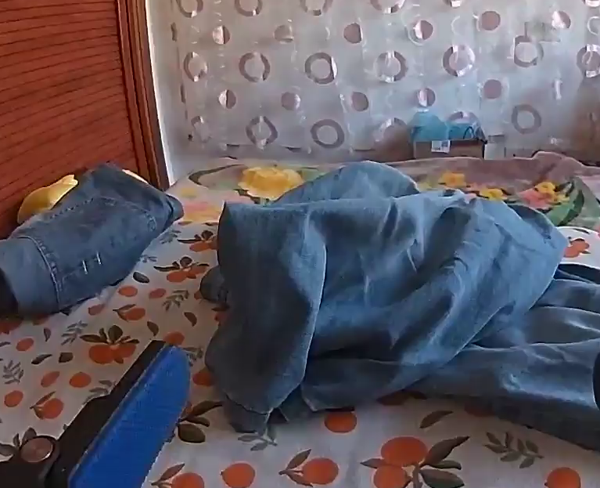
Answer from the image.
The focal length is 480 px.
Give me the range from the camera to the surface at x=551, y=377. 1.0 ft
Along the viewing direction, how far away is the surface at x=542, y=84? 6.8 ft
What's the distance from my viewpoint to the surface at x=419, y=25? 7.1 ft
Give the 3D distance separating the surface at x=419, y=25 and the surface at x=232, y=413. 7.3 ft
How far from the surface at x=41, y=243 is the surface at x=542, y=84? 7.4 ft
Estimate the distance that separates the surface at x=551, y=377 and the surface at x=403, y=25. 7.3 ft
